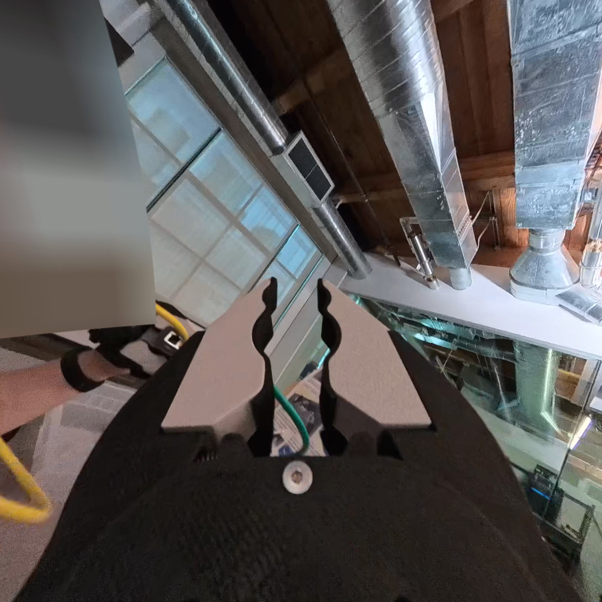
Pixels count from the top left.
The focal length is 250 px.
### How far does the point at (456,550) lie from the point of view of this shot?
It's about 1.6 inches away.

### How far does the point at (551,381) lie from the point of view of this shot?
It's about 145.1 inches away.

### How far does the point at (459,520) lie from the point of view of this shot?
It's about 1.8 inches away.

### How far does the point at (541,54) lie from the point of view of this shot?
It's about 45.4 inches away.

